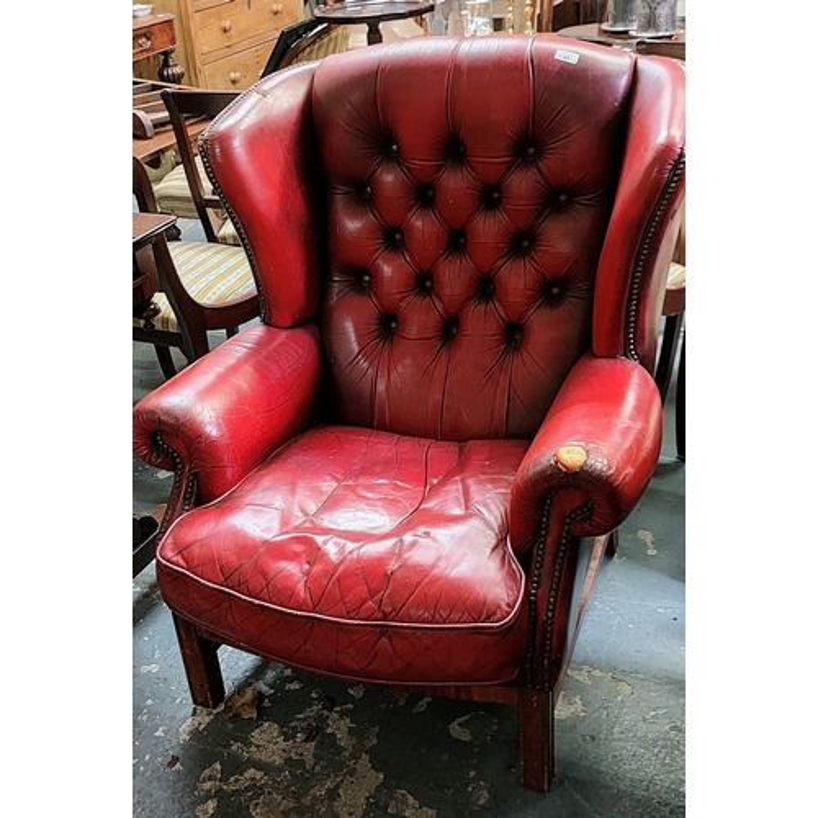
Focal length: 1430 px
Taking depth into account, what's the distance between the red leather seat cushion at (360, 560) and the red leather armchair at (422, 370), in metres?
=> About 0.52 meters
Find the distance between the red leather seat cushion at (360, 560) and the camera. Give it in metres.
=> About 2.22 meters
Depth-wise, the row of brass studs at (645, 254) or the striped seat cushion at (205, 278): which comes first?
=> The row of brass studs
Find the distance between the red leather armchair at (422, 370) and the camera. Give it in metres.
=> About 2.64 meters
